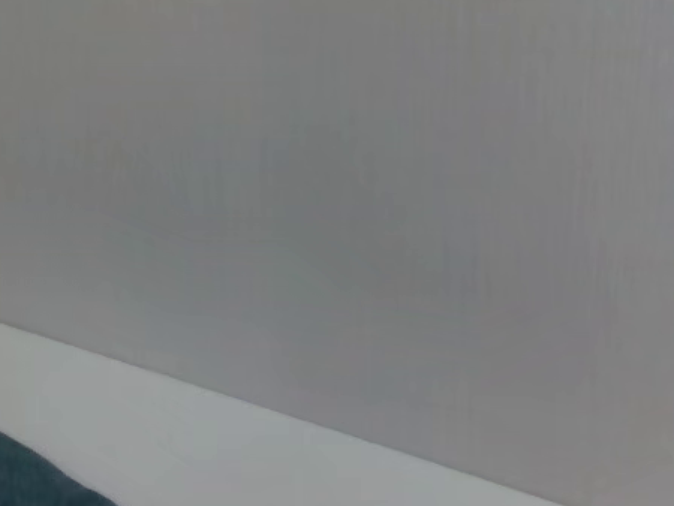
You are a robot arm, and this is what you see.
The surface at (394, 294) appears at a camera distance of 38.3 cm.
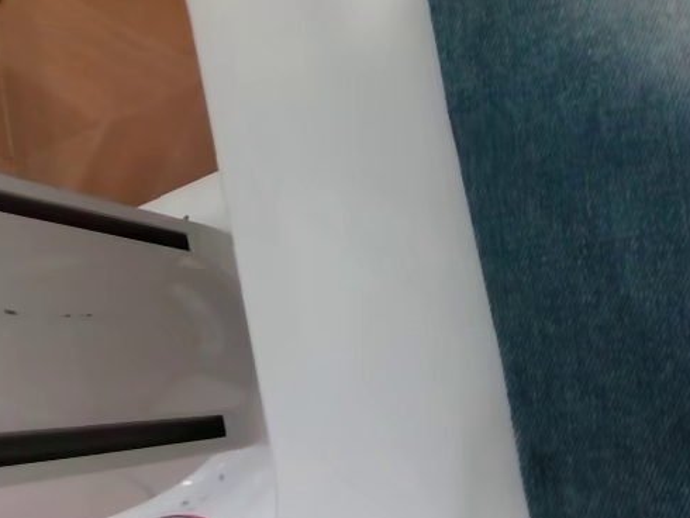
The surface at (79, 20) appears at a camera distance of 133.9 cm.
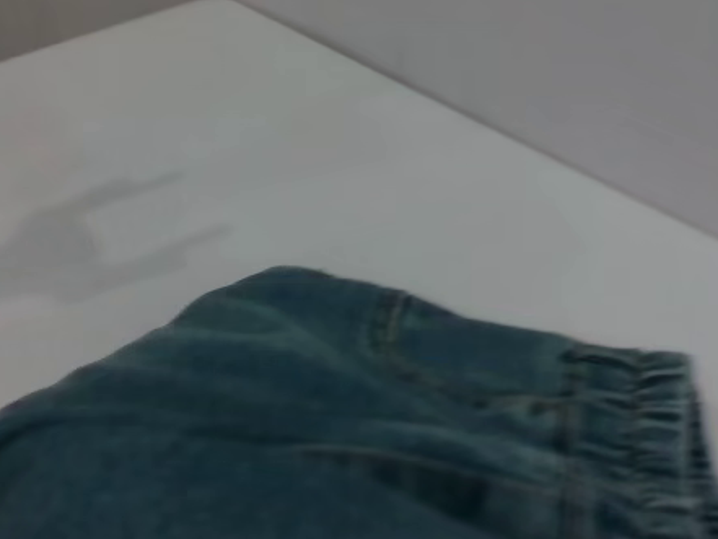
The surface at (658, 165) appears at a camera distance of 44.3 cm.
